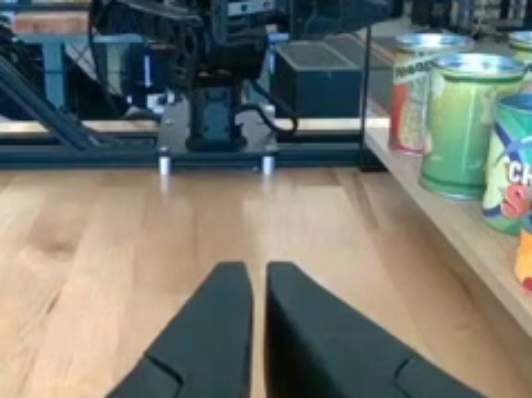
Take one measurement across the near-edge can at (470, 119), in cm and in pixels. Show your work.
True size ≈ 11.0 cm
Edge pixels: (460, 197), (480, 54)
Size in pixels = √((480 - 460)² + (197 - 54)²) = 144 px
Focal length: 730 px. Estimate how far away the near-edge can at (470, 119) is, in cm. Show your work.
Depth = focal length × true size / size in pixels = 730 × 11.0 / 144 = 55.8 cm
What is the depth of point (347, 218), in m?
0.630
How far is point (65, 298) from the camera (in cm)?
50.5
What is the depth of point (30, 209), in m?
0.665
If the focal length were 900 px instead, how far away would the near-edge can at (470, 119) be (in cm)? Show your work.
Depth = focal length × true size / size in pixels = 900 × 11.0 / 144 = 68.8 cm
